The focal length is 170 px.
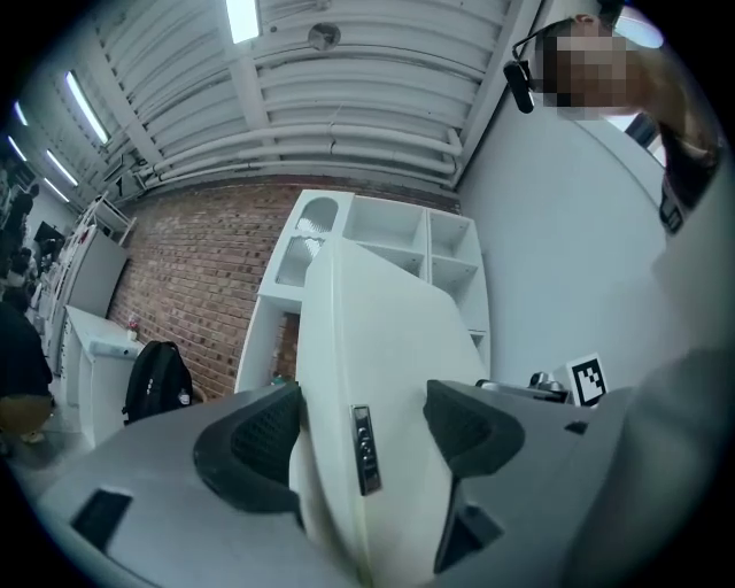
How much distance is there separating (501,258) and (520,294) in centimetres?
27.2

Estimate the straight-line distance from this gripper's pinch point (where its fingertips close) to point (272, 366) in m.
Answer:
0.982

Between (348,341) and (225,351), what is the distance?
3.891 ft

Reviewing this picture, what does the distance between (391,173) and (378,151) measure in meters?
0.283

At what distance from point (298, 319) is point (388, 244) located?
2.364 ft

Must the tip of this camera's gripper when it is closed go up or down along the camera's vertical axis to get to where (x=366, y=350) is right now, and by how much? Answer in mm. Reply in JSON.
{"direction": "up", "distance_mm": 22}

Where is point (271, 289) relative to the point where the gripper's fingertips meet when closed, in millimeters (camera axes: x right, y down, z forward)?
(-407, -74, 559)

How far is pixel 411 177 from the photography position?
4.514 feet

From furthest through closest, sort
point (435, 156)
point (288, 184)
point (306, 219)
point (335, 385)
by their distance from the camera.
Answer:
point (288, 184) → point (435, 156) → point (306, 219) → point (335, 385)

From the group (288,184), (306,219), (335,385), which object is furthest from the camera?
(288,184)

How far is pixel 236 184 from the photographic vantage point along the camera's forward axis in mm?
1377

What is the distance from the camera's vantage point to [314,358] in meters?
0.094

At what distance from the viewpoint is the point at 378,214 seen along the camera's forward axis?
977 millimetres

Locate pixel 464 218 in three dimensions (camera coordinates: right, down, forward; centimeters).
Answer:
(56.6, -44.6, 89.1)

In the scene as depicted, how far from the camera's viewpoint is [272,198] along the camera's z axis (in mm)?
1295

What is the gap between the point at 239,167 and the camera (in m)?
1.262

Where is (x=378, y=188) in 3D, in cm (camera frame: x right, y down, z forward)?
(9.5, -93.2, 138.4)

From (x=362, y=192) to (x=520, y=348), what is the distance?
154.0 cm

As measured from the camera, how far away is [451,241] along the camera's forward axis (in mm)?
1060

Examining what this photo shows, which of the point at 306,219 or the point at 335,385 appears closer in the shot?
the point at 335,385

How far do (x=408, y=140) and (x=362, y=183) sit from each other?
0.540 m

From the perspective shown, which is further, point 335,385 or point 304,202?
point 304,202

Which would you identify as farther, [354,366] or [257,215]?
[257,215]

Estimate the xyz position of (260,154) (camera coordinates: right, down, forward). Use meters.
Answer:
(-0.967, -1.267, 1.158)

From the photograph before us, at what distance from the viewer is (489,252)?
0.977 meters

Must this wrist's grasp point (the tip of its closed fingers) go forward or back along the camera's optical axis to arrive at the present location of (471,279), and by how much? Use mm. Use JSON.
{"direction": "forward", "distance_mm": 726}

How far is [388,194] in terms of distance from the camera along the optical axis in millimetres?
1362
